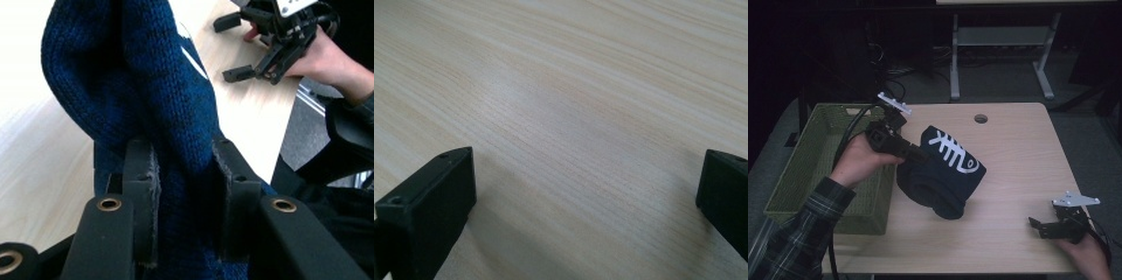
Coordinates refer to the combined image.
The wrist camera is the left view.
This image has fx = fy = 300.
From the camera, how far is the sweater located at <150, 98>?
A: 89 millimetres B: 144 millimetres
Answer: A
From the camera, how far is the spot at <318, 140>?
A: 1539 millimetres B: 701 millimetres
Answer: A
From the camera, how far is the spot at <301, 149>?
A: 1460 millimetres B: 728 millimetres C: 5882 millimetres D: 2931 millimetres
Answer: A
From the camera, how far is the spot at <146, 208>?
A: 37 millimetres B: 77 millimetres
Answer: B
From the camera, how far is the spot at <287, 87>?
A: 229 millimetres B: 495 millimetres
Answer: B
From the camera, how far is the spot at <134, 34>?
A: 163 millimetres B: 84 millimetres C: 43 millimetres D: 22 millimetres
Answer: B
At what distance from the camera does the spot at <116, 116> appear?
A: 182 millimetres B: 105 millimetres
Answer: B
